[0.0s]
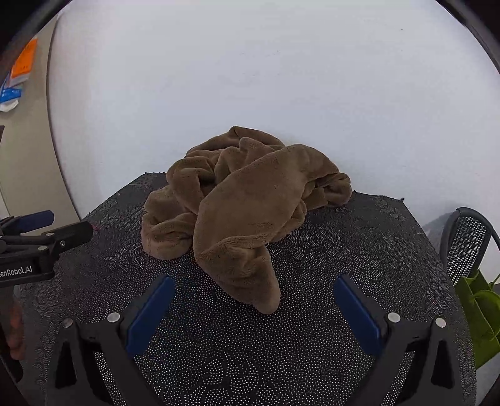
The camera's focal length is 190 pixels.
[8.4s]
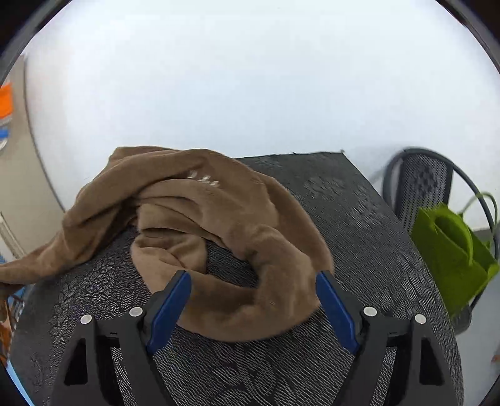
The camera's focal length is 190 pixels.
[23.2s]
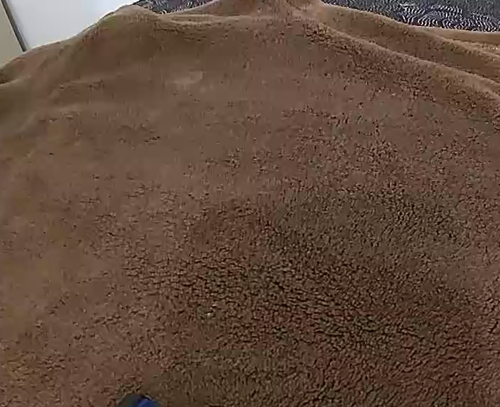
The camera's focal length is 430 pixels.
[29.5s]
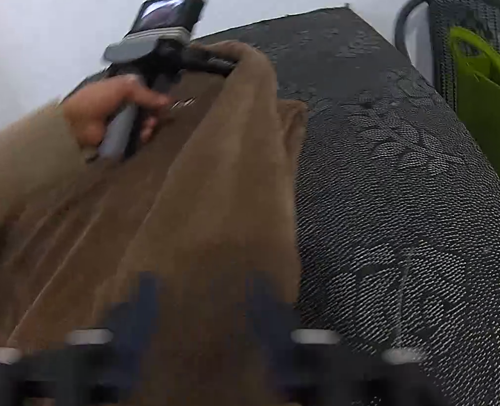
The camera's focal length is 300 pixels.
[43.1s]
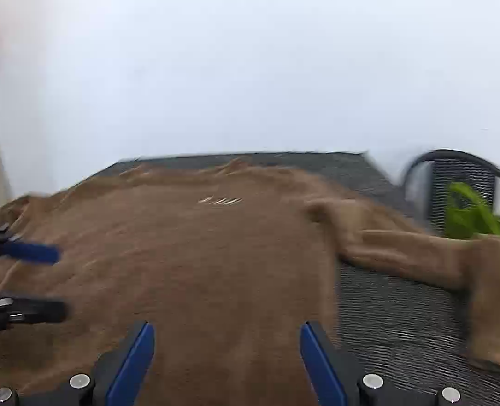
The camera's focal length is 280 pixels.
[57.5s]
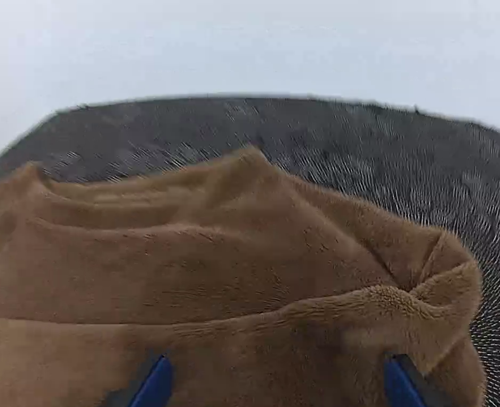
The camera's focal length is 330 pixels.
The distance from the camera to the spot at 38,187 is twenty-four centimetres.
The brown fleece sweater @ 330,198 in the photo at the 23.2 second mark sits sixteen centimetres from the camera.
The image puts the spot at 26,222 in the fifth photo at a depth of thirty-seven centimetres.
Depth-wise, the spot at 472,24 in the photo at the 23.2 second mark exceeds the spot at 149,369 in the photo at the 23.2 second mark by eighteen centimetres.
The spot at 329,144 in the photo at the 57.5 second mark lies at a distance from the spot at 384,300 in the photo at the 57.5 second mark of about twenty-two centimetres.
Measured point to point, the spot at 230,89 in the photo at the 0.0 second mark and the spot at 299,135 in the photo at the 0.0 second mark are twenty-one centimetres apart.
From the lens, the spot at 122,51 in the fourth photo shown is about thirty-one centimetres away.
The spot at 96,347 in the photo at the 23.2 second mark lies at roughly thirteen centimetres from the camera.
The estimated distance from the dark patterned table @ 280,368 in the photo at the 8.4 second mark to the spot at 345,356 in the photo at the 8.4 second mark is six centimetres.
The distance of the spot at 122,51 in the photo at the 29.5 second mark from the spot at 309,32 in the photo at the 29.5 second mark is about thirty-eight centimetres.
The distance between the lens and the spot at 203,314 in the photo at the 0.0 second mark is nineteen centimetres.
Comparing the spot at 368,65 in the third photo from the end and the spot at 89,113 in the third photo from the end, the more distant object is the spot at 368,65 in the third photo from the end.
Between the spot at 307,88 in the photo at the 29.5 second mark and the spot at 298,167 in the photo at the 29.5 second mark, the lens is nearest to the spot at 298,167 in the photo at the 29.5 second mark.
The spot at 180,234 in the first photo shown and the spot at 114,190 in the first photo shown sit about sixty-six centimetres from each other.
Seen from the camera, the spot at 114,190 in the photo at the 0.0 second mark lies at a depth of sixty-eight centimetres.
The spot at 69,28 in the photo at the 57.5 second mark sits forty-eight centimetres from the camera.
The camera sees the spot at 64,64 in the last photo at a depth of fifty-two centimetres.
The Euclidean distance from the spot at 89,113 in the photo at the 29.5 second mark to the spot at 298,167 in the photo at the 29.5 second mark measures twenty-two centimetres.
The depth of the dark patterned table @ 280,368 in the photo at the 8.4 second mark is fourteen centimetres.
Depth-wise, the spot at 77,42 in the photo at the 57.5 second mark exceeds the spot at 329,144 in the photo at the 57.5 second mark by eighteen centimetres.
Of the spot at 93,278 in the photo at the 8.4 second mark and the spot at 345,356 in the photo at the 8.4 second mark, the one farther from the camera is the spot at 93,278 in the photo at the 8.4 second mark.
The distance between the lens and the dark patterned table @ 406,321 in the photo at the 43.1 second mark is nineteen centimetres.
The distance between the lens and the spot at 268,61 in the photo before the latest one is seventy-five centimetres.
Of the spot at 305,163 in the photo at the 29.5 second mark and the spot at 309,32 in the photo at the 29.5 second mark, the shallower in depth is the spot at 305,163 in the photo at the 29.5 second mark.
